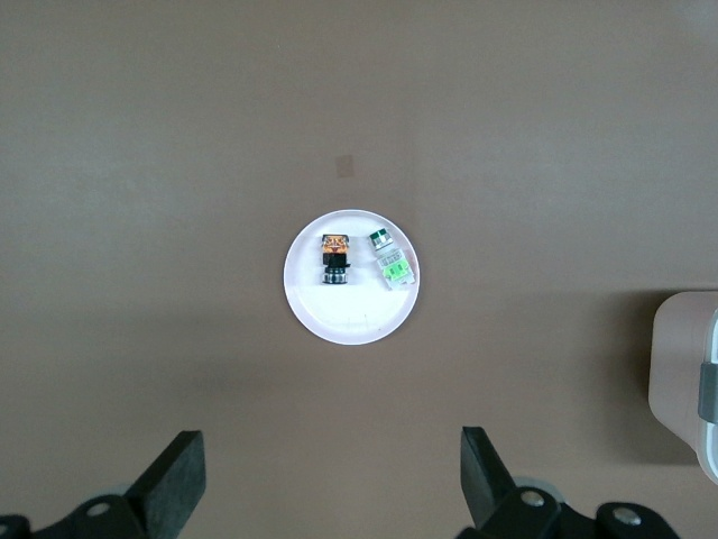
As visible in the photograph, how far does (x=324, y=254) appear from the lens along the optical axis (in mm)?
578

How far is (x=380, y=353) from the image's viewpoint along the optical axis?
2.018 ft

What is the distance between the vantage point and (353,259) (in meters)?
0.602

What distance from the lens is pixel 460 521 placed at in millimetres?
639

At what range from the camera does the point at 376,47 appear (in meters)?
0.574

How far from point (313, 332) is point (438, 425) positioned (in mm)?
223

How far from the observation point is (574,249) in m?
0.599

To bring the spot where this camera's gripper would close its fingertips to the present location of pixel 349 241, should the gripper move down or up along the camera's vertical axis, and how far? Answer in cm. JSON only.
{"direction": "up", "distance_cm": 10.7}

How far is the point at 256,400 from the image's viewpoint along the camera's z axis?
0.622 m

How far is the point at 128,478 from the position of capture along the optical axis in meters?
0.634

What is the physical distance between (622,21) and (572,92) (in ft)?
0.356

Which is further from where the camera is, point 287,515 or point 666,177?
point 287,515

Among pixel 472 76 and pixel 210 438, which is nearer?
pixel 472 76

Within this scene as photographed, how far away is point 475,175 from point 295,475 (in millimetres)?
498

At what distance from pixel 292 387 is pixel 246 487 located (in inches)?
6.62

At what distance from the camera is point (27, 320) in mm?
610

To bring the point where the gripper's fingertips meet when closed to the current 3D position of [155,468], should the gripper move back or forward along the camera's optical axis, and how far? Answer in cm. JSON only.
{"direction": "back", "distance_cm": 4.2}

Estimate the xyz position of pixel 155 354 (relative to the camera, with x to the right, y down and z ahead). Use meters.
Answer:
(-0.295, 0.113, 0.615)

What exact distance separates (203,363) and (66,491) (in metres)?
0.286

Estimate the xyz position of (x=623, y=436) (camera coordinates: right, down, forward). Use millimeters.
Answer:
(378, 234, 626)

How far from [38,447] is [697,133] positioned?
102.6cm

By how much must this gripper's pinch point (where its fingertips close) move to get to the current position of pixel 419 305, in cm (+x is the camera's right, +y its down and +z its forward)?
(8.9, -1.9, 44.4)

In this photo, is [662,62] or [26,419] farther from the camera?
[26,419]

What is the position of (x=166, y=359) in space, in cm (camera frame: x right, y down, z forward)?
(-27.9, 12.1, 61.6)

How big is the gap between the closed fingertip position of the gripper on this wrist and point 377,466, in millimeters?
516
